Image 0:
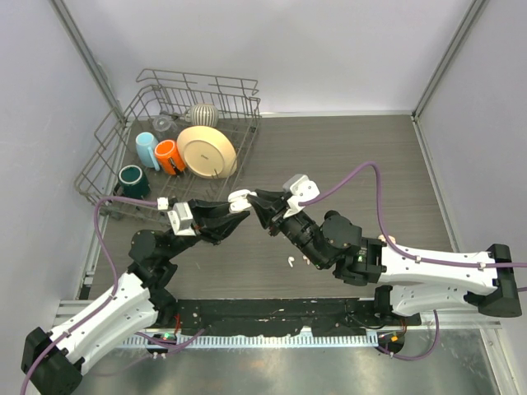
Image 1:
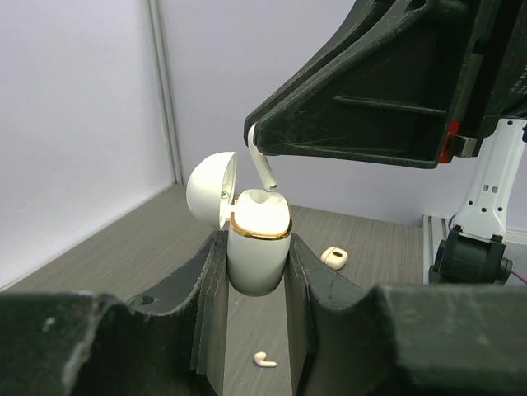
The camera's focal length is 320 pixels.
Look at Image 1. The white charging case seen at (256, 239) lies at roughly 11 cm from the camera.
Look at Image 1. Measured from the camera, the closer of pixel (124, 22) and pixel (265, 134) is pixel (265, 134).
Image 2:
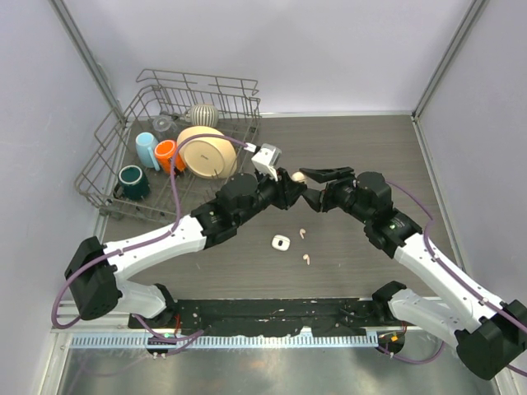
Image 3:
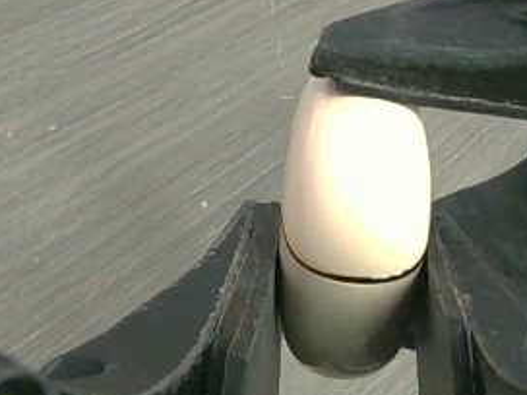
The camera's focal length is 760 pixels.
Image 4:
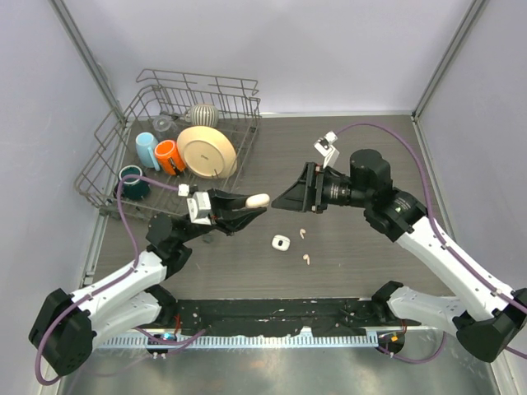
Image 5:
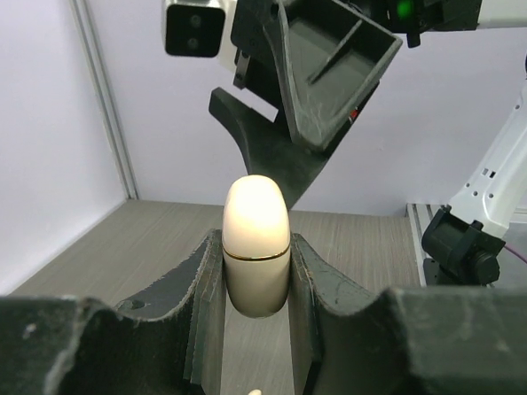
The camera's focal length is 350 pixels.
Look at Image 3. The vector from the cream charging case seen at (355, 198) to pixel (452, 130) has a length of 43 cm.
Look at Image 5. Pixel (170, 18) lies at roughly 24 cm from the camera.
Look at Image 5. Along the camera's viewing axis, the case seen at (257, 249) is 11 cm out.
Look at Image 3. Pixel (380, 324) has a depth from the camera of 12 cm.
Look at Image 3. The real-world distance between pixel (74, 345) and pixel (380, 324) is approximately 29 cm.
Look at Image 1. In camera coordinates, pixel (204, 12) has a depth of 79 cm.
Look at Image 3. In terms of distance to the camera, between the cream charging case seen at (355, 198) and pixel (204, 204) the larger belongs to pixel (204, 204).
